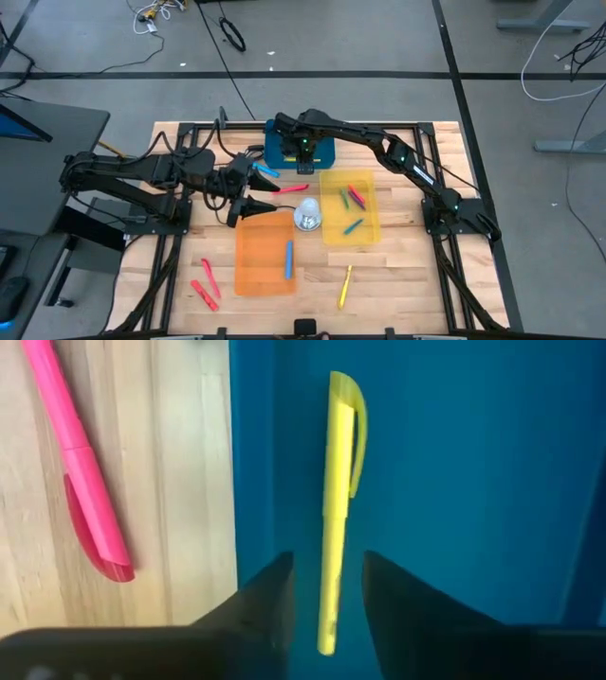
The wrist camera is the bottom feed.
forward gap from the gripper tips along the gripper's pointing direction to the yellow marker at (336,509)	4 cm
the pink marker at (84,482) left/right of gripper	left
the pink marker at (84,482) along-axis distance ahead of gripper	3 cm
